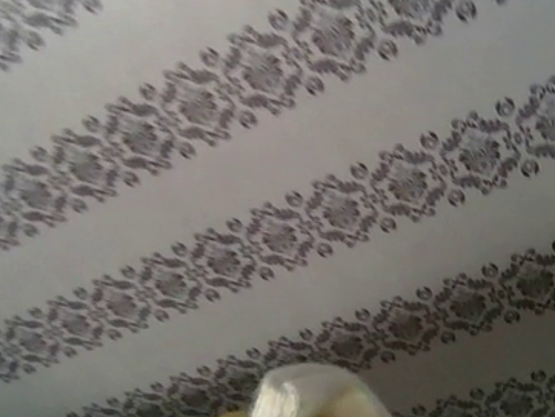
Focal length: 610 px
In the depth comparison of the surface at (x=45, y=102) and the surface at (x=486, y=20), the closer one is the surface at (x=486, y=20).
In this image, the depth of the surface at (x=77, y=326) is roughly 60.6 cm.
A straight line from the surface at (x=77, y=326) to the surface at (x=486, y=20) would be 46.6 cm long.
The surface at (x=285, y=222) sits 52.3 cm from the camera.
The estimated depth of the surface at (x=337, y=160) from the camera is 49.1 cm.
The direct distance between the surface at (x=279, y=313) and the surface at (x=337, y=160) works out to 16.5 cm.
